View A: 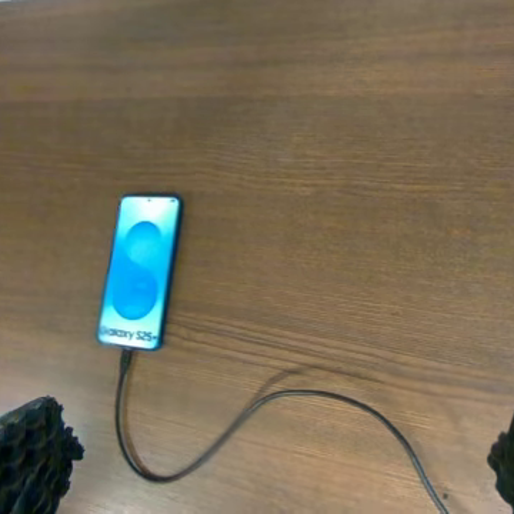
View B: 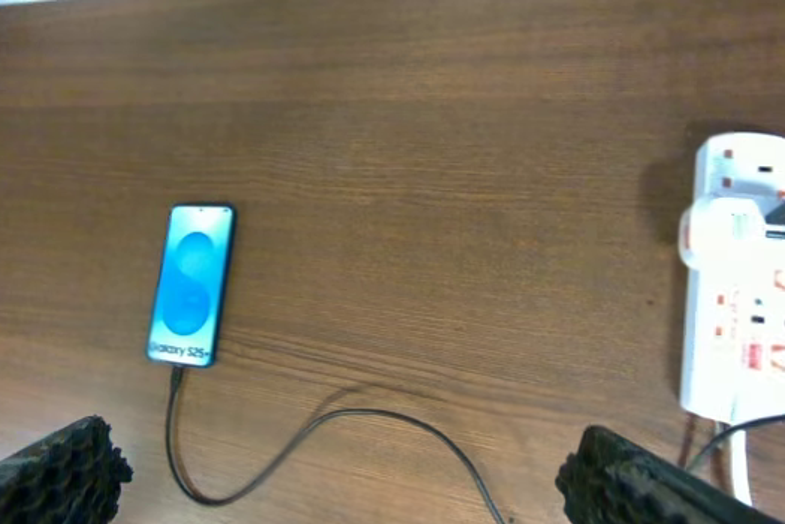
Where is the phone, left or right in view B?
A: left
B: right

A

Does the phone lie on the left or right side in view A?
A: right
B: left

B

